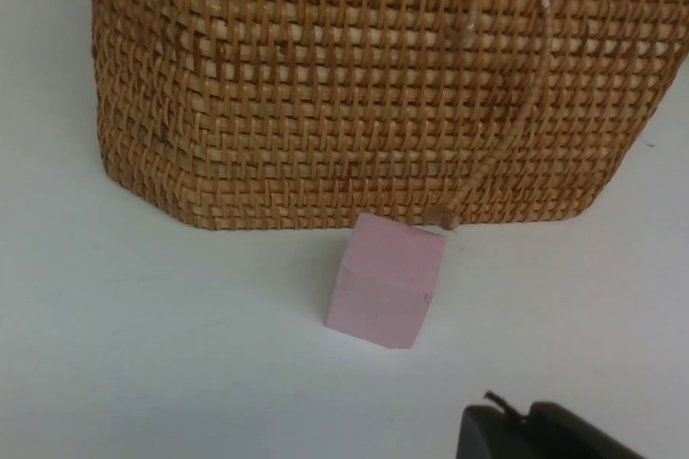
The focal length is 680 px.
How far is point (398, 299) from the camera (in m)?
0.248
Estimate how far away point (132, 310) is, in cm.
26.7
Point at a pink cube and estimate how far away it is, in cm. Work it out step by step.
Pixel: (394, 252)
Opposite edges: (368, 341), (403, 224)
Size in the image = sqrt((403 - 368)**2 + (341 - 224)**2) = 122 px
Real size ~ 4.7 cm
Depth = focal length * real size / size in the image = 680 * 4.7 / 122 = 26.2 cm
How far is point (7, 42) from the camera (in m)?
0.399
